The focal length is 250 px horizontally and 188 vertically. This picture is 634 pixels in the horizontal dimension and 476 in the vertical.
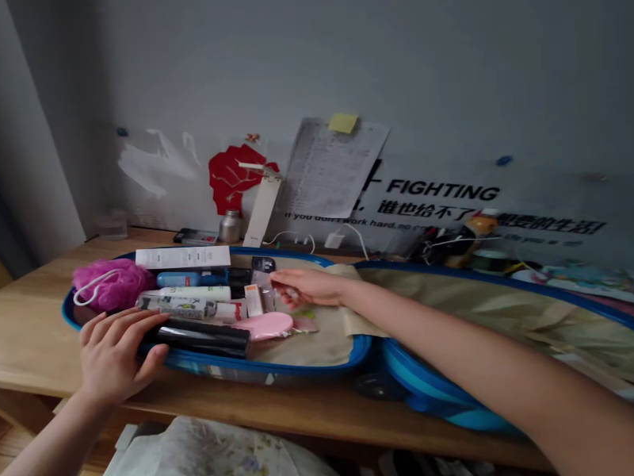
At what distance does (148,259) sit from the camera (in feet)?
1.211

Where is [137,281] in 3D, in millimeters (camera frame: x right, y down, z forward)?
(-262, 84, 310)

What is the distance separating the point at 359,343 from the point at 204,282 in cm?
25.1

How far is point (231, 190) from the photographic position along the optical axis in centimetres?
70.7

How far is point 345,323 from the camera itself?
339mm

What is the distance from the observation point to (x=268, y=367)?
0.817ft

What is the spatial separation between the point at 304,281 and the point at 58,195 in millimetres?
637

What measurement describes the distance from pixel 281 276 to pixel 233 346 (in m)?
0.160

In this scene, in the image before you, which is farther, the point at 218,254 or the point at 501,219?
the point at 501,219

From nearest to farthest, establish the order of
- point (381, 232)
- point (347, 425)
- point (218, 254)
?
point (347, 425) → point (218, 254) → point (381, 232)

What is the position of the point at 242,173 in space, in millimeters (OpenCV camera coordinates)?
(-203, -236, 688)

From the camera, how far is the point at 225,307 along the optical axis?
0.334 m

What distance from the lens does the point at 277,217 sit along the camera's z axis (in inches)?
29.53

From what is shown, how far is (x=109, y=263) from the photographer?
0.312m

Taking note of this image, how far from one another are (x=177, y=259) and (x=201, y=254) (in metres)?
0.043

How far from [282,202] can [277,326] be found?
51.6 cm

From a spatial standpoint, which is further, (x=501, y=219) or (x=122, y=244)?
(x=501, y=219)

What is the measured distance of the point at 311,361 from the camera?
0.272 m

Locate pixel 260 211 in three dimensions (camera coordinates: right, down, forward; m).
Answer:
(-0.159, -0.101, 0.714)

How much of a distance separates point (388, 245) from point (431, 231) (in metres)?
0.119

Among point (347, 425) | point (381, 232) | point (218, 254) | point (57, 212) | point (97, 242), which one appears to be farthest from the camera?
point (381, 232)

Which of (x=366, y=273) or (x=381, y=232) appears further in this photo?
(x=381, y=232)

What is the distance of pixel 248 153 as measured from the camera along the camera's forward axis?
66.2 cm
